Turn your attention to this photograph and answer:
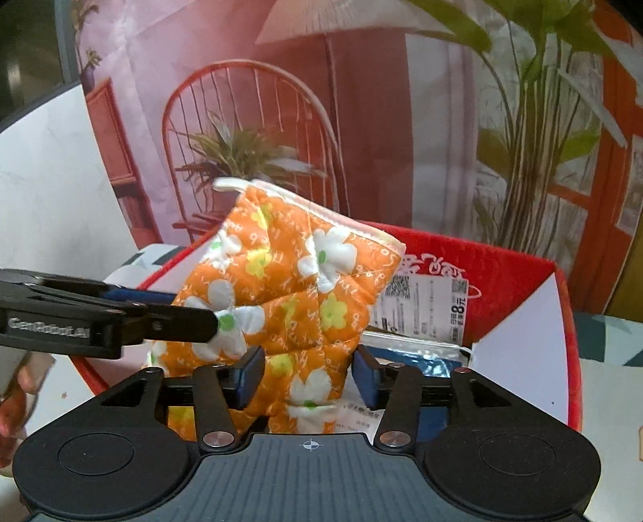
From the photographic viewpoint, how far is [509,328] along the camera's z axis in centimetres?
20.9

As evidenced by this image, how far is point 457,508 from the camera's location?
0.113ft

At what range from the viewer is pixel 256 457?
5.2 centimetres

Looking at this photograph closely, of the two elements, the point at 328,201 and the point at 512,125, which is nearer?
the point at 512,125

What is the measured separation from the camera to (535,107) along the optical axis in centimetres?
25.7

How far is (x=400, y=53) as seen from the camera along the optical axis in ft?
0.996

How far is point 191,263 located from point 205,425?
231mm

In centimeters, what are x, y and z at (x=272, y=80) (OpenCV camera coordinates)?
(-5.9, -32.3, 40.4)

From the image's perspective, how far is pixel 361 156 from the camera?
43.3cm

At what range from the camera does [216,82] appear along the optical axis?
1.442 feet

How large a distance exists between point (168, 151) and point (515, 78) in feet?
2.248

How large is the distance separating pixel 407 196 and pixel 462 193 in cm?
8.9

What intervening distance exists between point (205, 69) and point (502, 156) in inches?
20.31

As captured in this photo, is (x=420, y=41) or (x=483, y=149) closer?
(x=420, y=41)

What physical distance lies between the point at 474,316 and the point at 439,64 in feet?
1.056

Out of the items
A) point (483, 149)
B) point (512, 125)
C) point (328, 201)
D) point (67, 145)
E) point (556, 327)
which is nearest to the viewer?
point (556, 327)

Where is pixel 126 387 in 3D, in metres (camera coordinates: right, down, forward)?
(-0.053, 0.031, 0.072)

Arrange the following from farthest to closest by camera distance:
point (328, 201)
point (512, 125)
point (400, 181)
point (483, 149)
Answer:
point (328, 201) → point (400, 181) → point (483, 149) → point (512, 125)

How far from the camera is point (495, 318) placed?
228 millimetres

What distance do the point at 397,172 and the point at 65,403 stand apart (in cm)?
59.0

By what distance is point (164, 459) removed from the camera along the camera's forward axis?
4.6cm

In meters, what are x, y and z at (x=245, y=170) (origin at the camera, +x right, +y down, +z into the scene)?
(-0.123, -0.213, 0.545)

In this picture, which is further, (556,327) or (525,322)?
(525,322)
